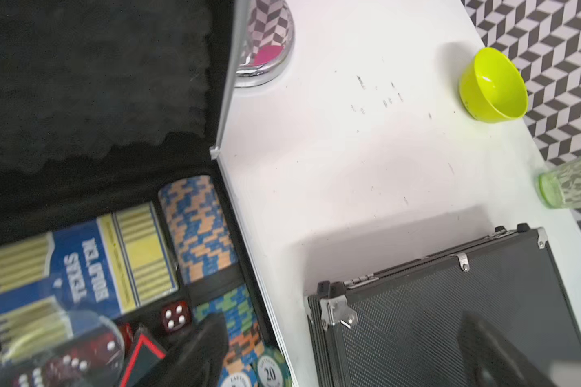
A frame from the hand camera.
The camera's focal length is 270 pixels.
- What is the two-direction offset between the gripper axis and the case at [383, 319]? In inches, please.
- right 2.2 inches, down 5.1 inches
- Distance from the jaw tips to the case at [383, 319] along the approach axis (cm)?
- 8.2 centimeters
